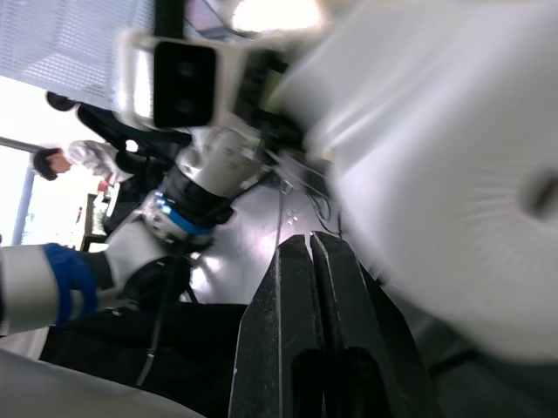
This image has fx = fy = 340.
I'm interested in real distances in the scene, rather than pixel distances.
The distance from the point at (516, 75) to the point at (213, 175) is twenty centimetres.
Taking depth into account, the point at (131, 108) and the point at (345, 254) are thirteen centimetres apart.
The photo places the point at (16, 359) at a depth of twenty-one centimetres.
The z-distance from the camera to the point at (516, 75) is seven centimetres.
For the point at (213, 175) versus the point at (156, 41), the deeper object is the point at (213, 175).
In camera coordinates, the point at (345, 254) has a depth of eight centimetres.
